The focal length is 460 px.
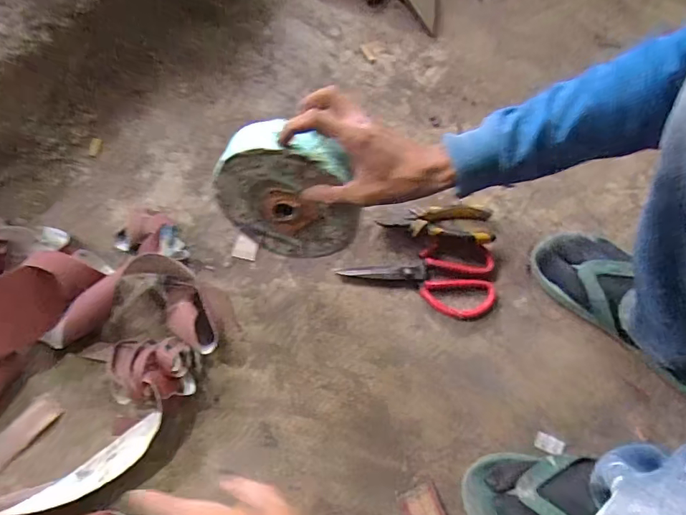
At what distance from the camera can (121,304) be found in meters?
0.591

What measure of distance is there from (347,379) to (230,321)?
0.540 ft

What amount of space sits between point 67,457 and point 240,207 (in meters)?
0.367

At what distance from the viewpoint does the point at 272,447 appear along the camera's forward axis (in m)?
0.542

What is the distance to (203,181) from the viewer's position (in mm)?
636

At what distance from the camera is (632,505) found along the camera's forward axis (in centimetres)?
19.5

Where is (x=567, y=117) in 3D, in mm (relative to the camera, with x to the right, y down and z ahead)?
(190, -118, 388)

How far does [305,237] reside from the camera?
503 millimetres

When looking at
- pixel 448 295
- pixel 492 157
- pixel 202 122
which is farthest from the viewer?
pixel 202 122

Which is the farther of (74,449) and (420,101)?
(420,101)

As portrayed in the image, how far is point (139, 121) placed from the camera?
0.665 metres

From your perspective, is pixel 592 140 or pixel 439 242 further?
pixel 439 242

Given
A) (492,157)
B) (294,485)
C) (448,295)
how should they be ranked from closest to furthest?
(492,157), (294,485), (448,295)

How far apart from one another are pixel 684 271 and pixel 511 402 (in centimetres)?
25.3

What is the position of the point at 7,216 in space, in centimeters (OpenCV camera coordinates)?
(-47.1, -5.7, 64.1)

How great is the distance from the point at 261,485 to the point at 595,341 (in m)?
0.437

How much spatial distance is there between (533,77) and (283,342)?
0.563 metres

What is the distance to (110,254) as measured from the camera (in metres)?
0.607

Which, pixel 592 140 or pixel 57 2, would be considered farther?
pixel 57 2

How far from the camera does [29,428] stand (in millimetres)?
550

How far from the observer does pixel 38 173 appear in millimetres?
641

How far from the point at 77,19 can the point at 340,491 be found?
0.687 metres

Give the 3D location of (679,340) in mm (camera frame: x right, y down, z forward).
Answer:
(332, 82, 451)
